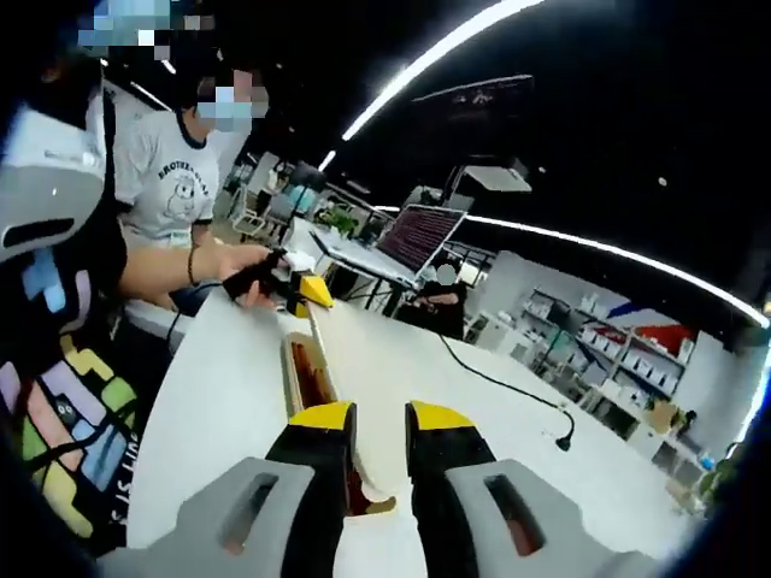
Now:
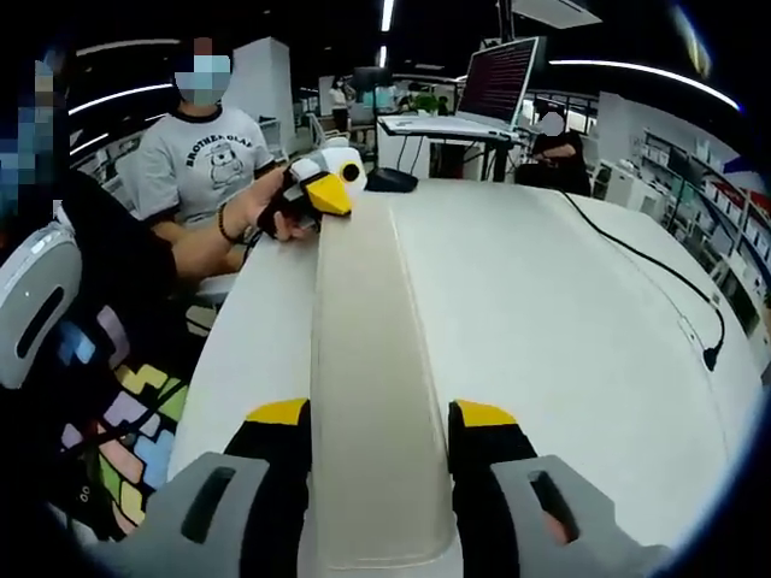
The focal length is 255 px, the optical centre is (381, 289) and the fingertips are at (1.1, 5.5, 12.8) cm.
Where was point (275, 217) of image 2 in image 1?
[252, 284]
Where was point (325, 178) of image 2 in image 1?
[315, 278]
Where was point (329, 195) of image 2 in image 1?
[320, 291]
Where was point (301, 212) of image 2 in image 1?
[274, 290]
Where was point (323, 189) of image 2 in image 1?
[315, 285]
